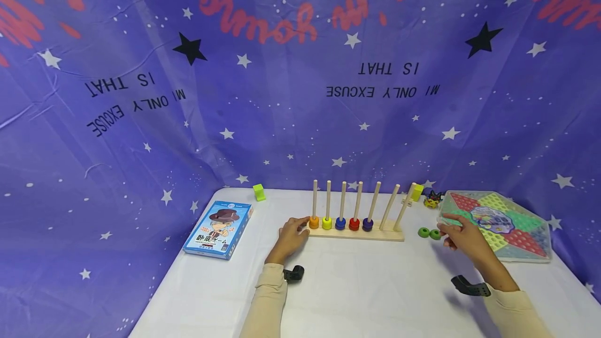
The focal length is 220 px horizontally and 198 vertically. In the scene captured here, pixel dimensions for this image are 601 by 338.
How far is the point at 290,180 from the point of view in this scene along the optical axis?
77.1 cm

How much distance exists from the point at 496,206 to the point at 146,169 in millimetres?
988

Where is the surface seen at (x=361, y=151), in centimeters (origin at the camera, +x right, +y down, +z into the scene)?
(17.7, -5.7, 65.1)

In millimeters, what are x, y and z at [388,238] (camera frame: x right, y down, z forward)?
(242, 215, 614)

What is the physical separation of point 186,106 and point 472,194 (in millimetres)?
928

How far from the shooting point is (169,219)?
59.4 cm

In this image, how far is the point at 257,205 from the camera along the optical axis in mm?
758

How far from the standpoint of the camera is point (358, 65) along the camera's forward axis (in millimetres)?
496

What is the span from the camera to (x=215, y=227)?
2.096 feet

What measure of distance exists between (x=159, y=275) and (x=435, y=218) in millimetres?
795

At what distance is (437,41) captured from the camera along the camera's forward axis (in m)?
0.46

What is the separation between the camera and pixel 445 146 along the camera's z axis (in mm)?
641

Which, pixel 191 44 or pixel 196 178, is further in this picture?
pixel 196 178

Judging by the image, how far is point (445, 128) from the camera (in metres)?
0.60

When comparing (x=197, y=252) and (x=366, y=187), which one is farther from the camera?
(x=366, y=187)

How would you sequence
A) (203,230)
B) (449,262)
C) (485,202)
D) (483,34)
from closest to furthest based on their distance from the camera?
(483,34) < (449,262) < (203,230) < (485,202)

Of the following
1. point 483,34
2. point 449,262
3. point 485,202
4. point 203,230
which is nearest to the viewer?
point 483,34

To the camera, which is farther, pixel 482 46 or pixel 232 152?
pixel 232 152

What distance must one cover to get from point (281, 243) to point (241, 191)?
0.31m

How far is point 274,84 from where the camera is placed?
1.714 feet

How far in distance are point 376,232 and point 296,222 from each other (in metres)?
0.23

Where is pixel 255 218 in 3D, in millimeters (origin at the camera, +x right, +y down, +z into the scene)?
(-147, 176, 707)

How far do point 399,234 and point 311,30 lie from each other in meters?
0.60
